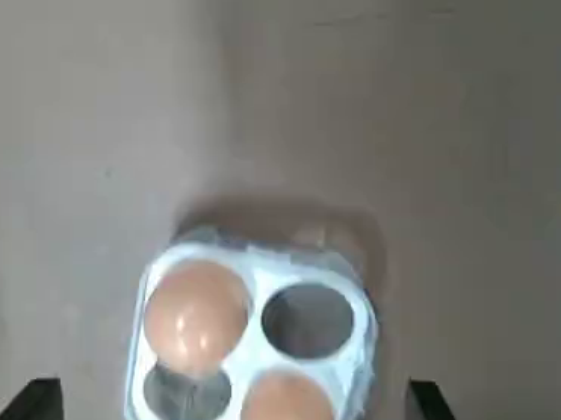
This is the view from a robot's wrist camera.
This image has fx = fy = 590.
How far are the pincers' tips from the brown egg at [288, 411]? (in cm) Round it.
11cm.
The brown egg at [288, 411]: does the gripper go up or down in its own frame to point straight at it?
Down.
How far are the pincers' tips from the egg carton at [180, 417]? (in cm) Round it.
14cm.
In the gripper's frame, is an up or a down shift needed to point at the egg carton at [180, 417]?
Down.
